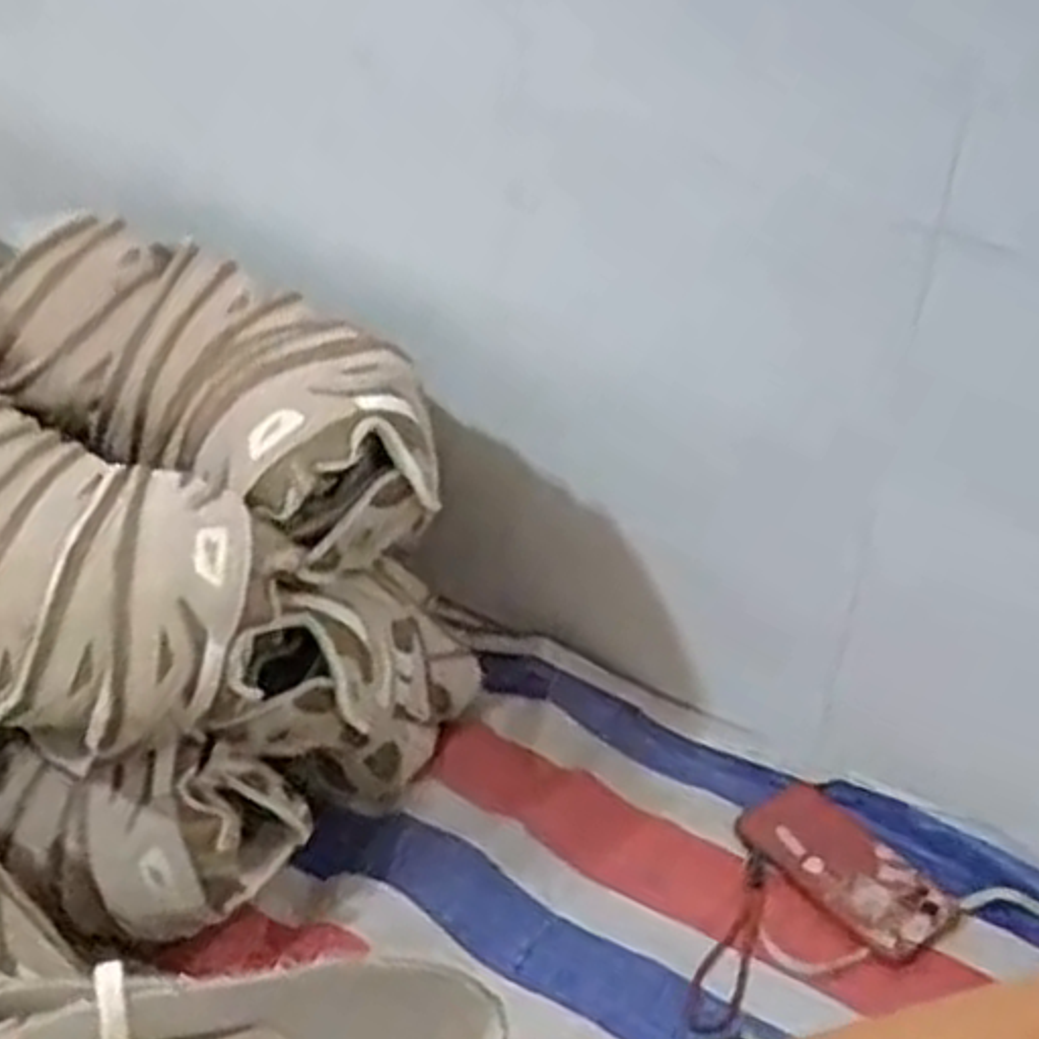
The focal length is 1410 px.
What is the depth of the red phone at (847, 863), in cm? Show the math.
Opposite edges: (762, 800), (934, 943)
Actual size parallel to the image plane ≈ 16.3 cm
Size in the image = sqrt((934 - 762)^2 + (943 - 800)^2) = 224 px
Depth = focal length * actual size / size in the image = 1410 * 16.3 / 224 = 102.6 cm
